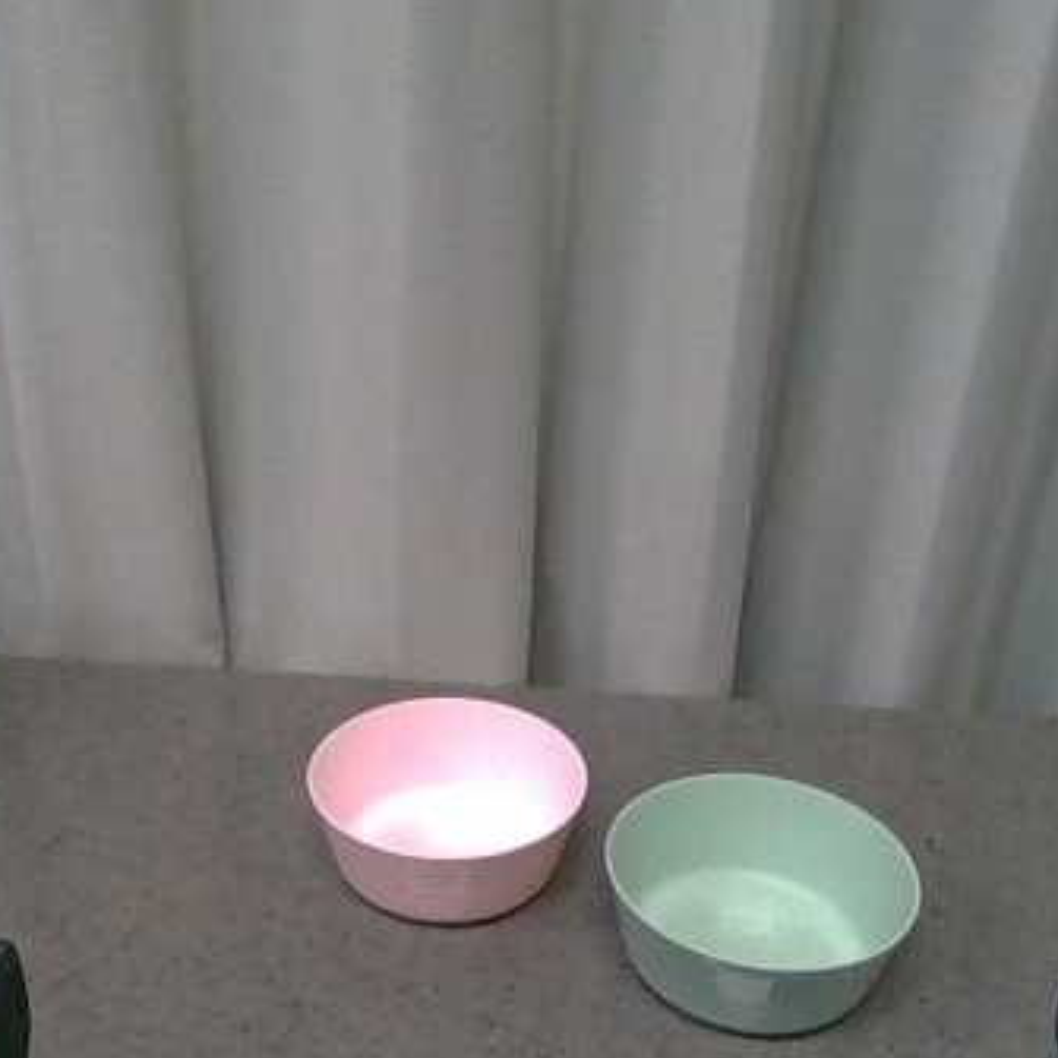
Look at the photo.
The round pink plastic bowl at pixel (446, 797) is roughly 112 millimeters across.
